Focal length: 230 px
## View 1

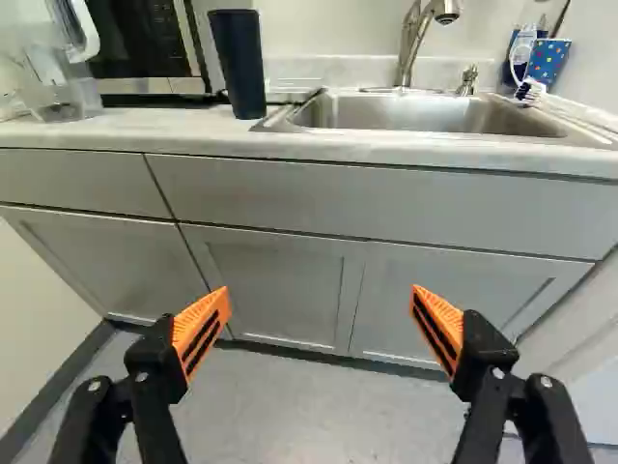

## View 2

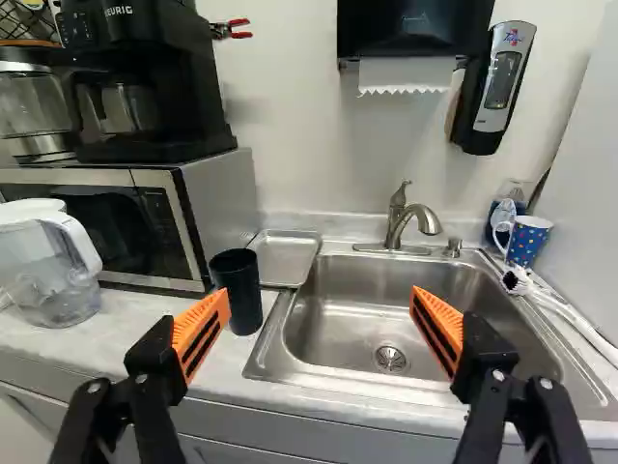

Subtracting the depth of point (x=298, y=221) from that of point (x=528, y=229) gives -25.1 centimetres.
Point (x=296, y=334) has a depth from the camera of 52.8 centimetres.
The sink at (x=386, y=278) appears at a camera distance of 76.7 centimetres.
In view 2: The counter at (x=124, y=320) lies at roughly 51.7 centimetres from the camera.
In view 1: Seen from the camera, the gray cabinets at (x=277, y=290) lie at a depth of 58.0 centimetres.
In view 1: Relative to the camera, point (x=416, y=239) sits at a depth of 43.9 centimetres.
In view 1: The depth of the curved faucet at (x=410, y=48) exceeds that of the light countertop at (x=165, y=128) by 18.6 centimetres.
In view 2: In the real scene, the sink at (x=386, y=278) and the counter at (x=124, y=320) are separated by 71.6 centimetres, point to point.
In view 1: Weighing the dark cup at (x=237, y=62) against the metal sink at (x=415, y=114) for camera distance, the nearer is the dark cup.
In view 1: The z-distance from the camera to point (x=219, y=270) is 56.7 centimetres.
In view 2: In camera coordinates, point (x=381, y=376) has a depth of 40.5 centimetres.
